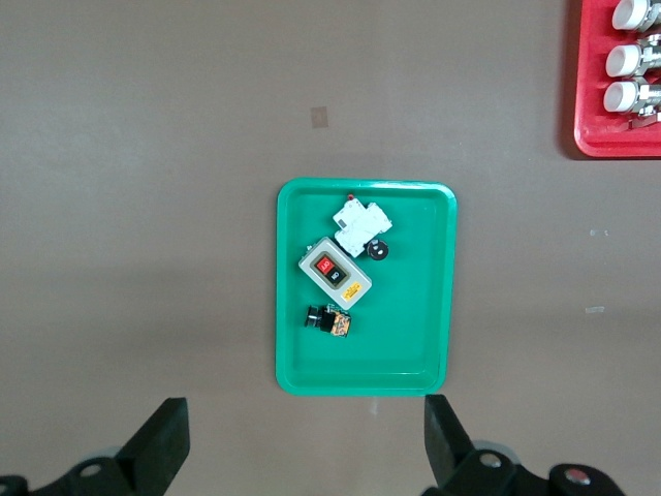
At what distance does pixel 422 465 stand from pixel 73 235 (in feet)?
2.188

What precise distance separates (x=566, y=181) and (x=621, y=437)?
1.507 feet

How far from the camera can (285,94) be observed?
57.5 cm

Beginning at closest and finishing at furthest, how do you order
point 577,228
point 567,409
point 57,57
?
1. point 57,57
2. point 577,228
3. point 567,409

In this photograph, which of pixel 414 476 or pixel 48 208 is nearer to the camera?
pixel 48 208

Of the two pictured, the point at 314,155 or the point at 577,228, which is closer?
the point at 314,155

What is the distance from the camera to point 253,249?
605 millimetres

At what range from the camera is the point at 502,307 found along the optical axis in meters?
0.644

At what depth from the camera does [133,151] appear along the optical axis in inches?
22.65

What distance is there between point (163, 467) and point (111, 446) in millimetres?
643

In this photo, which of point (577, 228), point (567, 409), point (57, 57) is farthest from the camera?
point (567, 409)

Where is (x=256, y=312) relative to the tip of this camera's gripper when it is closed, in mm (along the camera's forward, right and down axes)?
(455, -109, 31)

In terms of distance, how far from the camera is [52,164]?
572 millimetres

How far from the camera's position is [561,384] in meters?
0.670

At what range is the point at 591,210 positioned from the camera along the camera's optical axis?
2.062 ft

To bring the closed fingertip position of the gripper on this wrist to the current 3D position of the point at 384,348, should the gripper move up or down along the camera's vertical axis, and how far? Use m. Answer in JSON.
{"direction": "down", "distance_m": 0.091}

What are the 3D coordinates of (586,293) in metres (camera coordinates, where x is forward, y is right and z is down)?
(0.649, 0.412, 0.068)

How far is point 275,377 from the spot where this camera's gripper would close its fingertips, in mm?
499

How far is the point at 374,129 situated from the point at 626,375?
59.2 centimetres

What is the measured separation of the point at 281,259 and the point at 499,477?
1.637 feet

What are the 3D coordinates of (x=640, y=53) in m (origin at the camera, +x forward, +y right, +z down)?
(0.557, 0.430, -0.279)

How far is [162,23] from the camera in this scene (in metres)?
0.552

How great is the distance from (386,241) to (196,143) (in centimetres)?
31.5

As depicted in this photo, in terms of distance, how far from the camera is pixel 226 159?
0.584 metres

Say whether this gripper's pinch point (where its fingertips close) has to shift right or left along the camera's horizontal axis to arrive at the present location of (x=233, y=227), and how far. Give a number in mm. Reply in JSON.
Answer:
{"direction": "left", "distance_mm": 139}

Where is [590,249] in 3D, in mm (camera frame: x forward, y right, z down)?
(638, 412, -5)

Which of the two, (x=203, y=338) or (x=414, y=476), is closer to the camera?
(x=203, y=338)
